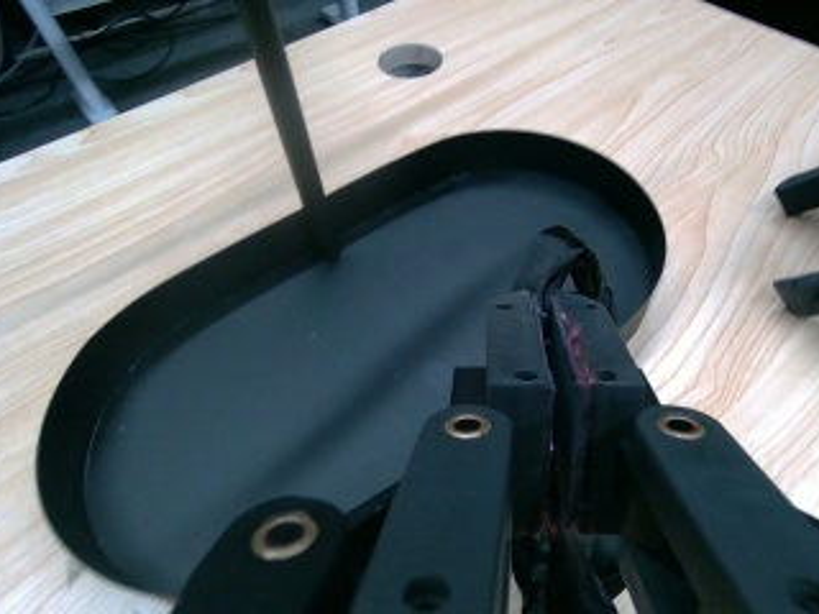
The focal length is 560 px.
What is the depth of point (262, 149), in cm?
36.2
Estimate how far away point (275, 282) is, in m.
0.291
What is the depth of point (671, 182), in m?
0.347
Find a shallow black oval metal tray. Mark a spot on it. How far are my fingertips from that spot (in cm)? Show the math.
Where the fingertips would meet: at (534, 344), depth: about 11.4 cm
Shallow black oval metal tray: at (249, 392), depth: about 25.4 cm
Forward = object depth - fingertip depth = 25.4 - 11.4 = 14.0 cm
Right of the fingertips: about -11.8 cm
Down from the fingertips: about 3.2 cm
Distance = sqrt(forward^2 + right^2 + down^2) = sqrt(14.0^2 + (-11.8)^2 + 3.2^2) = 18.6 cm
